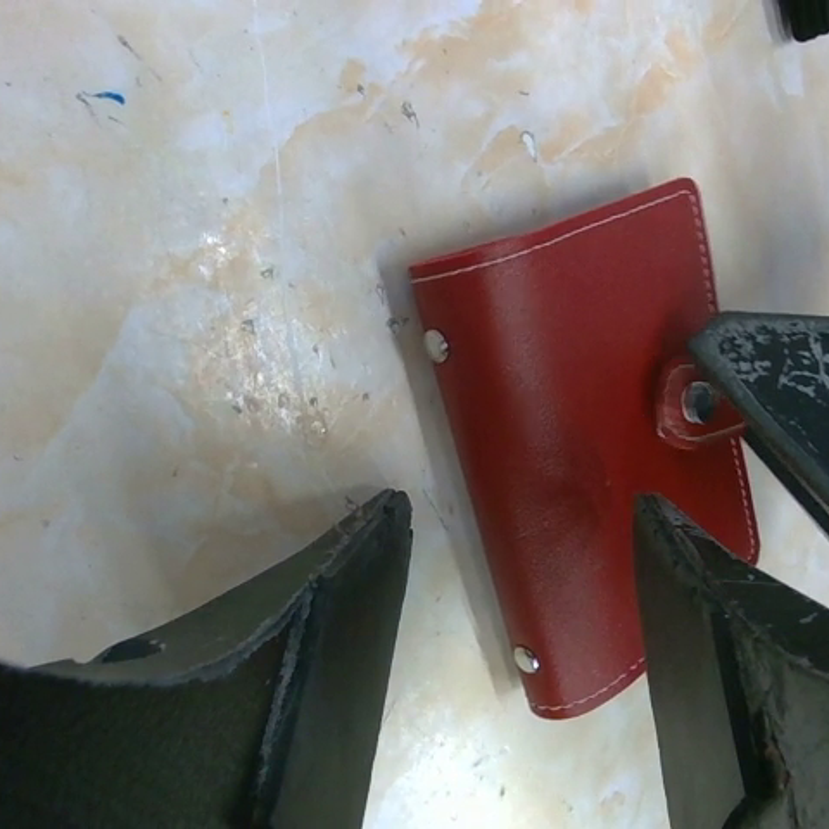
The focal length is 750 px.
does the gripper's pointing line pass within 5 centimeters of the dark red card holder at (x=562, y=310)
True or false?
True.
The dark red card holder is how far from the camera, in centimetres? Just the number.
15.0
